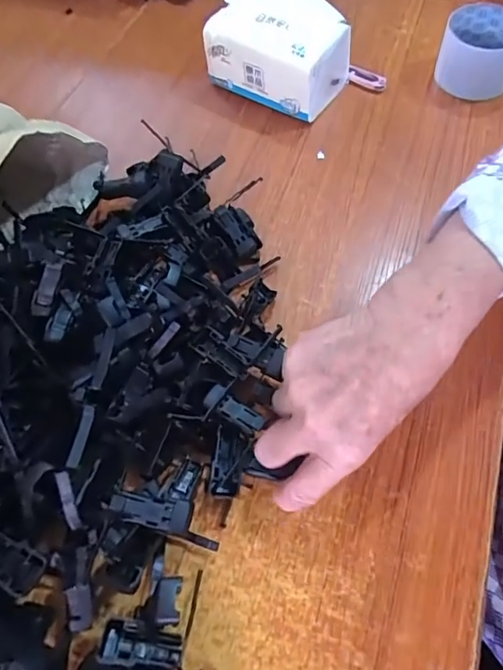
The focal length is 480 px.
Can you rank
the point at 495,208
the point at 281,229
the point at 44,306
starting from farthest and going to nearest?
the point at 281,229, the point at 44,306, the point at 495,208

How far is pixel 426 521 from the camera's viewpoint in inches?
12.90

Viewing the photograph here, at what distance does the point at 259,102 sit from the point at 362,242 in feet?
0.68

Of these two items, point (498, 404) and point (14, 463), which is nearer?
point (14, 463)

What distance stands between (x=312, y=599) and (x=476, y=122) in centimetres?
46.3

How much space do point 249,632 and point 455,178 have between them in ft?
1.37

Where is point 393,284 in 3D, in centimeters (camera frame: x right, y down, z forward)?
(8.3, -3.0, 27.1)

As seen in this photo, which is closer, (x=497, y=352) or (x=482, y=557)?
(x=482, y=557)

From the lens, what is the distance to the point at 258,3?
445 mm

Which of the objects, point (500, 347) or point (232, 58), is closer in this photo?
point (500, 347)

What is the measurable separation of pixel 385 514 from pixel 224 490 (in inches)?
4.35

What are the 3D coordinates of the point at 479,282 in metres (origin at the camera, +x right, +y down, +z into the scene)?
(0.129, -0.030, 0.256)

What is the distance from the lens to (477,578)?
12.28 inches

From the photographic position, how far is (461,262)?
0.855 ft

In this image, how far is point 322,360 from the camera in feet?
0.91

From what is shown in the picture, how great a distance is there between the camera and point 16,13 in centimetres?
58.5

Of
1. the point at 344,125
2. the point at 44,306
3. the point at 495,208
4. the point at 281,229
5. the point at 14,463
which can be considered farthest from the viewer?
the point at 344,125

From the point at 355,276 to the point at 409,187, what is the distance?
123 mm

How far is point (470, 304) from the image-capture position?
0.840 feet

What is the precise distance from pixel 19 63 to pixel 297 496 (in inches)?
25.21

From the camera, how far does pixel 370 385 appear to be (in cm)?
26.6

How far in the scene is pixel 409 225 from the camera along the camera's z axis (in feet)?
1.41

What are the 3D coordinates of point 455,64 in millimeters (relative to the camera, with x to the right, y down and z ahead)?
(217, -287, 461)
